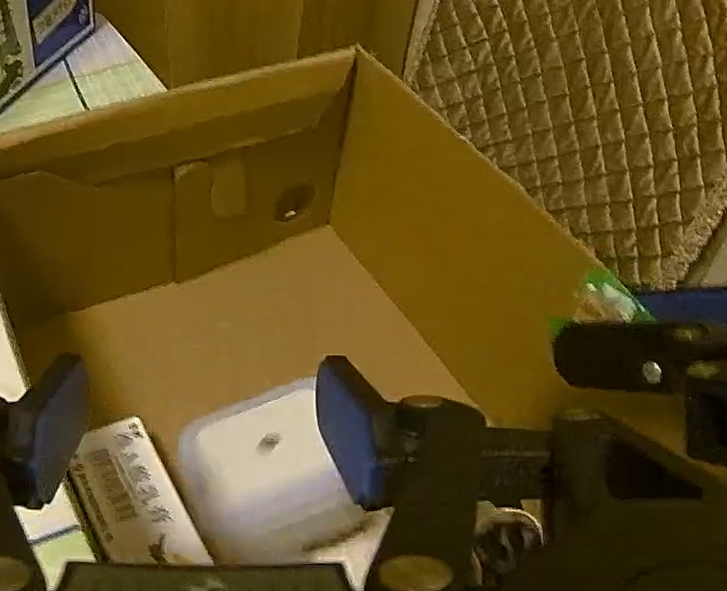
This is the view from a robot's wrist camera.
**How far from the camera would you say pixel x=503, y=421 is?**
~0.377 metres

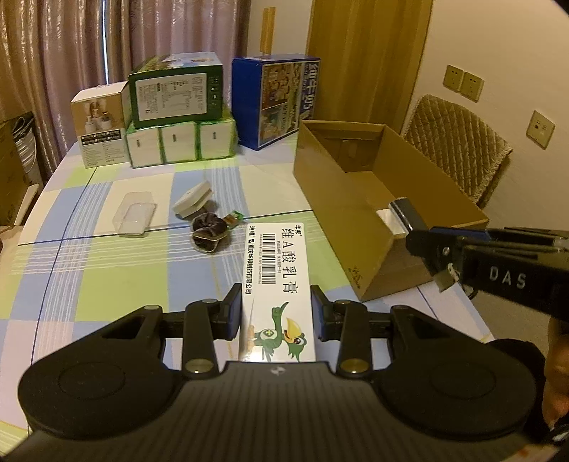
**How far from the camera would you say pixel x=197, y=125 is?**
~0.536 metres

